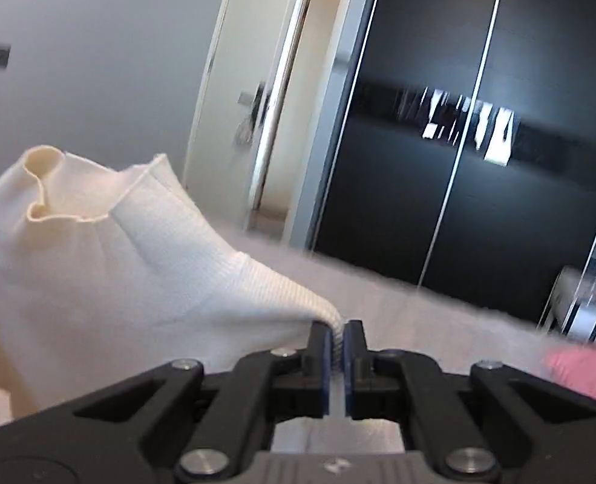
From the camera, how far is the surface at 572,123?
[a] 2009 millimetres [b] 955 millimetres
a

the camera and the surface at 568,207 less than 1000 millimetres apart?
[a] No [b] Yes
a

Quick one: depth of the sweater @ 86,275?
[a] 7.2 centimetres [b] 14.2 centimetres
b

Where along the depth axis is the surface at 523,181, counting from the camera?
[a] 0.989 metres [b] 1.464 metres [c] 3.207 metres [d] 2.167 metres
d

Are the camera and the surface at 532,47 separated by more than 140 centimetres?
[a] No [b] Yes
b

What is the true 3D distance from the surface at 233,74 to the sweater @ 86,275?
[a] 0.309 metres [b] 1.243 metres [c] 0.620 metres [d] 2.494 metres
d

